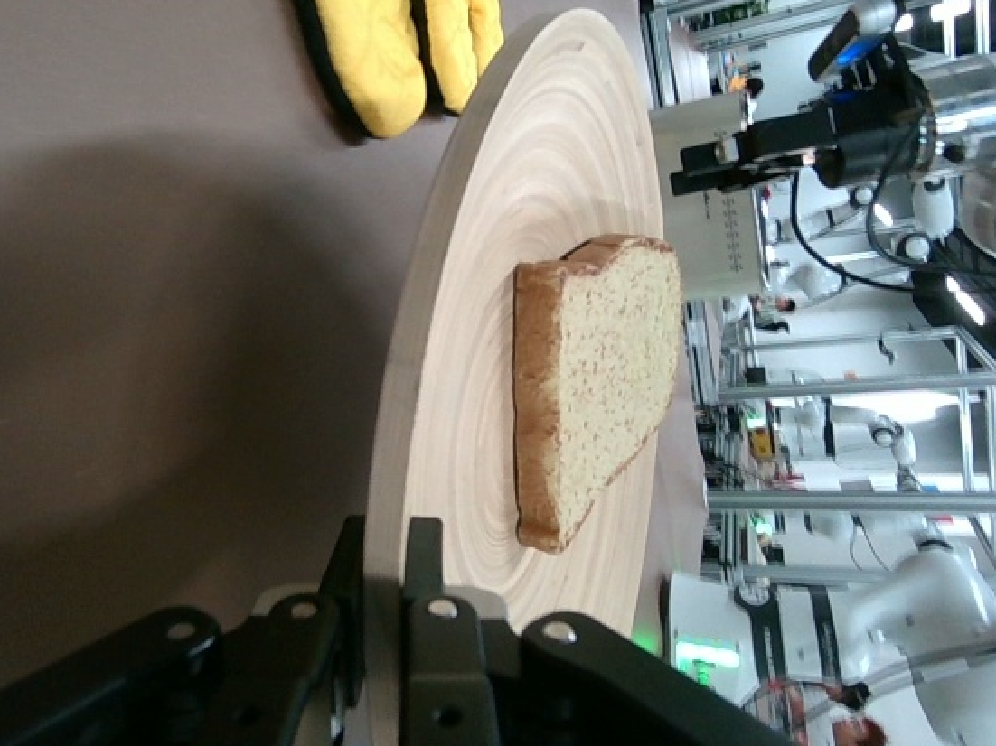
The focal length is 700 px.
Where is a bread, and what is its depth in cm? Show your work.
Location: (599, 311)
Edges: (598, 237), (598, 492)
Size in pixels = 492 - 237 = 255 px
Real size: about 10.6 cm
Distance = focal length * real size / size in pixels = 700 * 10.6 / 255 = 29.1 cm
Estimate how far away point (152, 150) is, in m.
0.222
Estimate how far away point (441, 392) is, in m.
0.196
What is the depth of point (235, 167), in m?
0.257
